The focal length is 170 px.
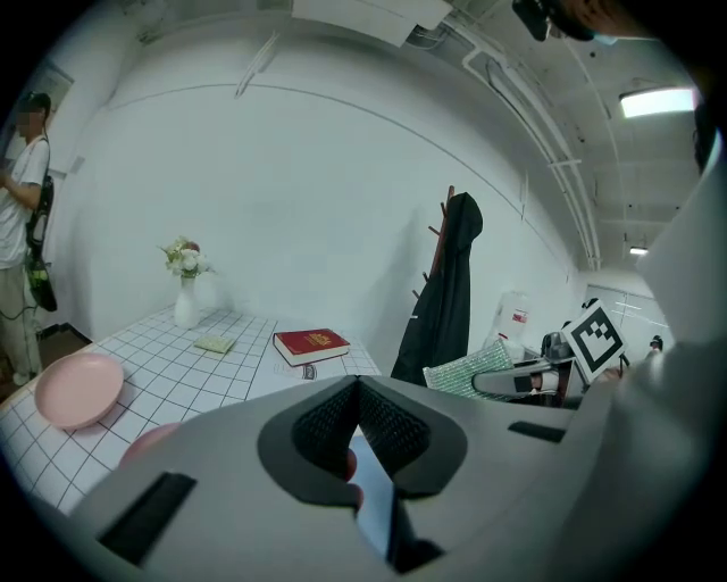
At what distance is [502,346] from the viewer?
19.0 cm

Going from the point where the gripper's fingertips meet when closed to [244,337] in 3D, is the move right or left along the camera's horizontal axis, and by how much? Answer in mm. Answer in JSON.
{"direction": "left", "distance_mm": 453}

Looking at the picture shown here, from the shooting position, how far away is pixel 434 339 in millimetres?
721

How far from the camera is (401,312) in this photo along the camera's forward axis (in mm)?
1064

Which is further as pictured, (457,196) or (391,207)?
(391,207)

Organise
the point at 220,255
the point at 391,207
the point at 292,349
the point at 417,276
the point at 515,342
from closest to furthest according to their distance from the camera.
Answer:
the point at 292,349
the point at 220,255
the point at 391,207
the point at 417,276
the point at 515,342

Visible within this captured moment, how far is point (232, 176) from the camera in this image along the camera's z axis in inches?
26.26

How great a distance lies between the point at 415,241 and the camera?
100.8 cm

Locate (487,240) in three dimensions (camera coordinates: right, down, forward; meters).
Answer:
(1.073, -0.426, 1.198)

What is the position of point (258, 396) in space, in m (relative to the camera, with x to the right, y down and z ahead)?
(-0.247, 0.259, 0.351)

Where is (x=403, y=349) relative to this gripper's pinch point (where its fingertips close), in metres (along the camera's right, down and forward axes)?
(0.218, 0.237, 0.710)

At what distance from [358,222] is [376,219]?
0.108 m

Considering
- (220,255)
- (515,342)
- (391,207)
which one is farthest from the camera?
(515,342)

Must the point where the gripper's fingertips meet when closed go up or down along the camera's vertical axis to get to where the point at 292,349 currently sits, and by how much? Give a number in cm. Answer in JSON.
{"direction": "down", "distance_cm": 14.1}

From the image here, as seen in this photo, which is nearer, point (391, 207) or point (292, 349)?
point (292, 349)

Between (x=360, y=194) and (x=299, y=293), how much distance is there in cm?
63.5

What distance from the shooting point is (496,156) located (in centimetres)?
109.5

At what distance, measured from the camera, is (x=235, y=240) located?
74.1 cm

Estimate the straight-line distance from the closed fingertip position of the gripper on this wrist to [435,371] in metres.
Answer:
0.166

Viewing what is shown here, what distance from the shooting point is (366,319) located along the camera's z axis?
3.307 ft

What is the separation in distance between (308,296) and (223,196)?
702 millimetres

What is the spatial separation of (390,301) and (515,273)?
1466mm

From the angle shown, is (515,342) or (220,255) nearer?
(220,255)

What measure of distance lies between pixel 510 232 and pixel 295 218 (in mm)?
1846

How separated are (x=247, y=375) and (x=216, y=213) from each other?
81.0cm

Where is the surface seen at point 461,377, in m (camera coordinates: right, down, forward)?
(0.145, 0.121, 0.205)

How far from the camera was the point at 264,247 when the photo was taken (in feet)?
2.592
